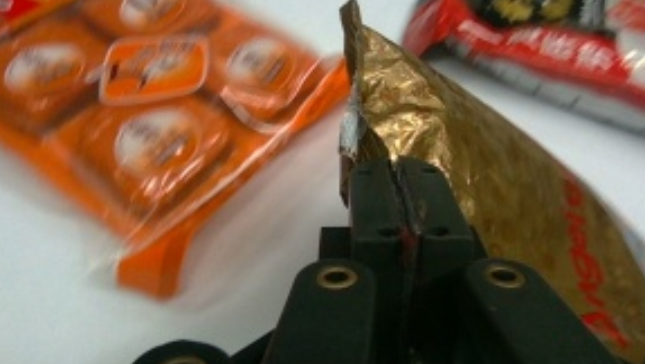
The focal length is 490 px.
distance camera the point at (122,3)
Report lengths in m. Depth: 0.278 metres.
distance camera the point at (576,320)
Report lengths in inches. Approximately 2.4 inches.
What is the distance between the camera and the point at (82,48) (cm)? 25.5 centimetres, roughly.
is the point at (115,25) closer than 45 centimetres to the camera yes
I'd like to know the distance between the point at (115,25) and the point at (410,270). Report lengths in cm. approx 24.7 centimetres
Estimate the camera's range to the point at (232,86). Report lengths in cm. It's roughly 24.0 centimetres from the lens.
